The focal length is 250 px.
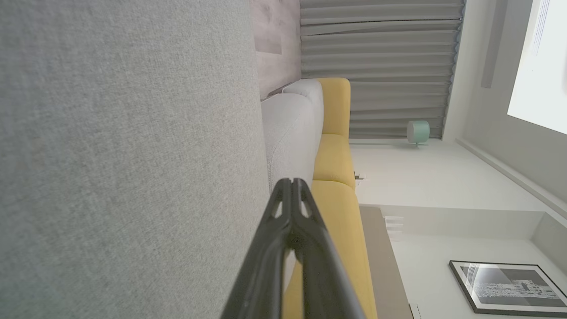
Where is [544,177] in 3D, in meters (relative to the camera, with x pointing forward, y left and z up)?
(2.008, -2.311, -0.160)

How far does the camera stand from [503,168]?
7.795 feet

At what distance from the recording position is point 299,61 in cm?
323.4

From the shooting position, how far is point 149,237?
15.7 cm

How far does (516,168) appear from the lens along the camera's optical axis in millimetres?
2336

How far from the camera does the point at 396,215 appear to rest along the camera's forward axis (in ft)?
6.406

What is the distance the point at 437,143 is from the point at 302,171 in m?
3.136

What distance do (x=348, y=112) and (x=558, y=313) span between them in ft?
7.493

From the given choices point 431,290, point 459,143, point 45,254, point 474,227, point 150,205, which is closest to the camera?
point 45,254

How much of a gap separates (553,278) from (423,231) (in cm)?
84.1

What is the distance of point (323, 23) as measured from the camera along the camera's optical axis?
127.89 inches

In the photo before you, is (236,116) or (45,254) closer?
(45,254)

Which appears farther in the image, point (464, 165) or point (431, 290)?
point (464, 165)

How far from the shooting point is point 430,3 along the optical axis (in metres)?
2.936

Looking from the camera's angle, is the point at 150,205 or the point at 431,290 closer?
the point at 150,205

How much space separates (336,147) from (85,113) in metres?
2.359

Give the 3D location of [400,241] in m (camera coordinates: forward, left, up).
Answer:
(1.928, -0.946, -0.661)

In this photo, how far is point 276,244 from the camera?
7.0cm

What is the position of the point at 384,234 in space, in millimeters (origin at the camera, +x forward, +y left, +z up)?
(1635, -688, -516)

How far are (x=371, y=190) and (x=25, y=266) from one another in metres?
2.312

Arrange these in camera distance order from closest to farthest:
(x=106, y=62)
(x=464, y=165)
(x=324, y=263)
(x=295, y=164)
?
(x=324, y=263), (x=106, y=62), (x=295, y=164), (x=464, y=165)

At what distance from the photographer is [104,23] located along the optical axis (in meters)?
0.130

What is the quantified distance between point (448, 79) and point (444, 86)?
9.5 centimetres
